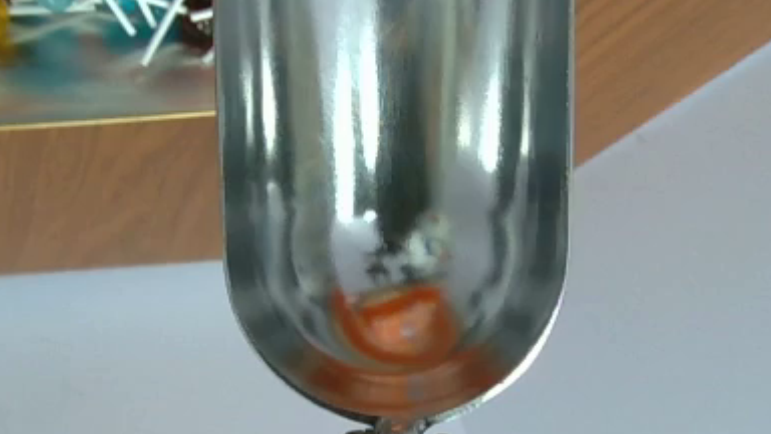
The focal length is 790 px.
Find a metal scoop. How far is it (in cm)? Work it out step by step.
Position in the image: (398, 9)
Edge pixels: (235, 310), (555, 310)
Apparent size = 555 - 235 = 320 px
Actual size ≈ 5.2 cm
Distance = focal length · actual size / apparent size = 790 · 5.2 / 320 = 12.8 cm
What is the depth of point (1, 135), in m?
0.351
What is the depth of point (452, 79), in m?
0.121
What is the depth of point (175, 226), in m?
0.516
